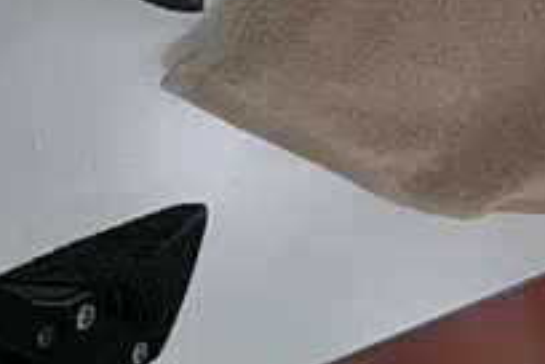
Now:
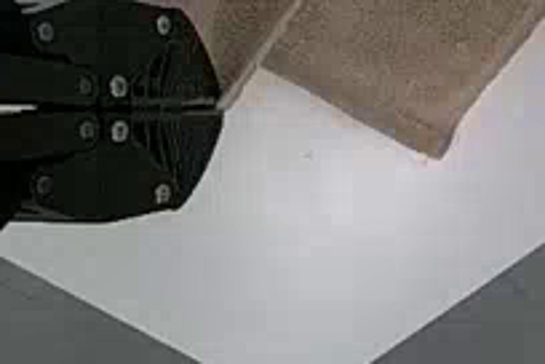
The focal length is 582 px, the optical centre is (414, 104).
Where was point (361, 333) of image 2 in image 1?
out of view
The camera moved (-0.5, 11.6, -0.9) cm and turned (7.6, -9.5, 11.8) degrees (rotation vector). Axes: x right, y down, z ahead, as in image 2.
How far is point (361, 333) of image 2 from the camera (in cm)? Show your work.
In image 1: out of view, so can't triangulate
Depth ≈ 38.7 cm
